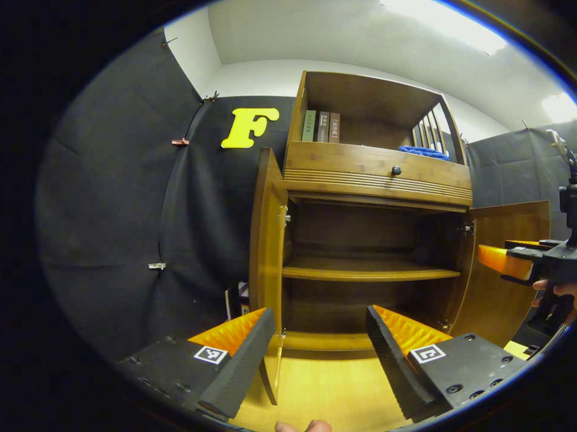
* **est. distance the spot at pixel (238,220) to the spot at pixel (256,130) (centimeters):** 56
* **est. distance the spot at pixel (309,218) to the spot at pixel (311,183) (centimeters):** 41
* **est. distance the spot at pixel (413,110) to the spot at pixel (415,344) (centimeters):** 100
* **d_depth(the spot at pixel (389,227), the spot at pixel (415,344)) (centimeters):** 71
